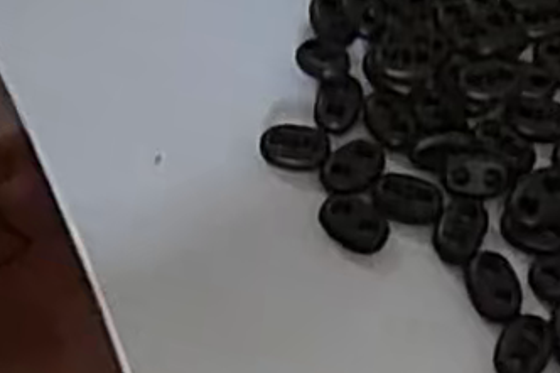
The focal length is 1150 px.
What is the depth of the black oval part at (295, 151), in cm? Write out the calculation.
Edge pixels: (259, 147), (330, 147)
True size ~ 2.3 cm
Apparent size = 330 - 259 = 71 px
Distance = focal length * true size / apparent size = 1150 * 2.3 / 71 = 37.3 cm
